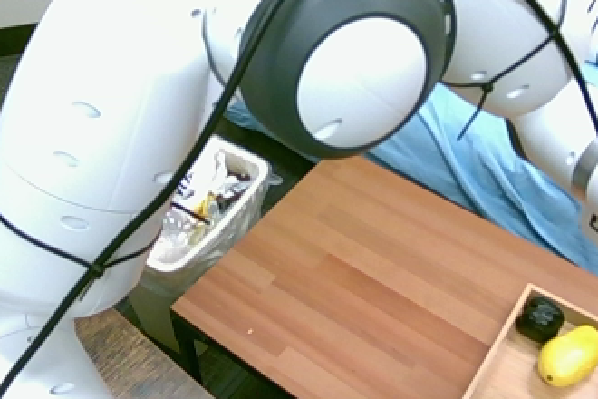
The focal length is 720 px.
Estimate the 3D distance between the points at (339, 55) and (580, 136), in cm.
38.7
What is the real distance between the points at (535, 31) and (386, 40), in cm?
14.7
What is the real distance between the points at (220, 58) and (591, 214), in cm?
58.7
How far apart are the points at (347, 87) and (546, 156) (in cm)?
39.4
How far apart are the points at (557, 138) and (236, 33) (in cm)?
40.5
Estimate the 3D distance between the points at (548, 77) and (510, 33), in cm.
4.9
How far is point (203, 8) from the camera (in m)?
0.407
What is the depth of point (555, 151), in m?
0.665
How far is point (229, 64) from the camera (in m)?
0.386
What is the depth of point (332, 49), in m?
0.342
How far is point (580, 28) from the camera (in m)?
0.464
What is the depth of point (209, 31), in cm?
40.3
